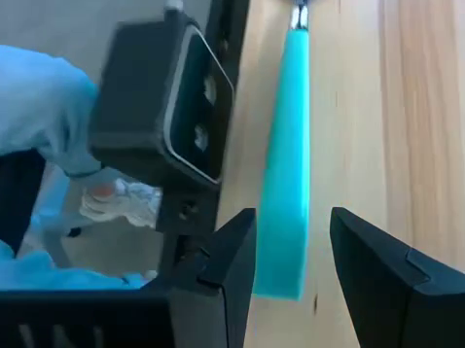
Judging by the image, how wide do you think the teal handle is? In mm, please.
about 16mm
How far is the teal handle from me, looking through this camera? In mm, please.
about 113mm
